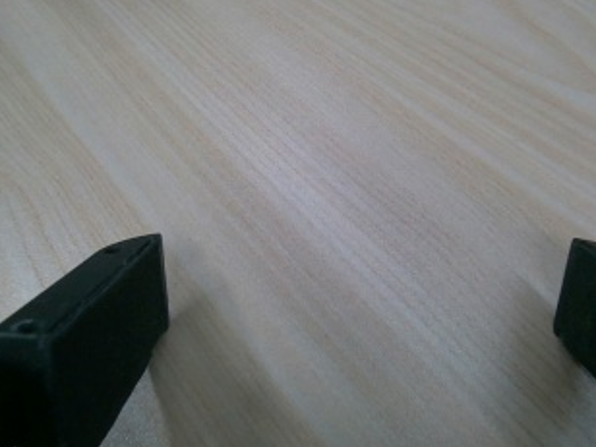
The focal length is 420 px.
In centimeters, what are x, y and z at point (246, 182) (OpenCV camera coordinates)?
(-1.4, -1.1, 11.7)

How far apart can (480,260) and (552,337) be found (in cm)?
2.3

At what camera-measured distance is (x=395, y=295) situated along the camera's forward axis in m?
0.100

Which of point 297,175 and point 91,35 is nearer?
point 297,175

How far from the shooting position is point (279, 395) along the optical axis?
0.091 metres

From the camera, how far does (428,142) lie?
0.396 feet

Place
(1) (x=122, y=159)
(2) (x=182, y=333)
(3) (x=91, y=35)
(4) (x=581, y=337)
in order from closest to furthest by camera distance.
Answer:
(4) (x=581, y=337) → (2) (x=182, y=333) → (1) (x=122, y=159) → (3) (x=91, y=35)

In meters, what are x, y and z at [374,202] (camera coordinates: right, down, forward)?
(0.021, -0.006, 0.112)

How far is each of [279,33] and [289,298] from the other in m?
0.094

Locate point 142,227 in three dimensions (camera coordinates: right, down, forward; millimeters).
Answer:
(-40, 1, 112)

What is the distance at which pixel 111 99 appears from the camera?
13.3 cm

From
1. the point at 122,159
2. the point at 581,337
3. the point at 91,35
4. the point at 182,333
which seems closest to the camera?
the point at 581,337

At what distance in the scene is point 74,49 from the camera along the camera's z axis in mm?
145

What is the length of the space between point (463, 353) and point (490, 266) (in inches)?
0.92

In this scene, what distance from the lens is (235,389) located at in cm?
9.2

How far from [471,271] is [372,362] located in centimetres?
3.3

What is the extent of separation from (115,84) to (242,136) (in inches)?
1.87

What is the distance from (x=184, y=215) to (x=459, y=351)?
0.249 ft

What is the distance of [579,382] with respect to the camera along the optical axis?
0.089 metres

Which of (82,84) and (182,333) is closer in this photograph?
(182,333)

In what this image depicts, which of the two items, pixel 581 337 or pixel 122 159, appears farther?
pixel 122 159

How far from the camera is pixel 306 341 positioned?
96mm

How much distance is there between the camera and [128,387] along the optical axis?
71 millimetres
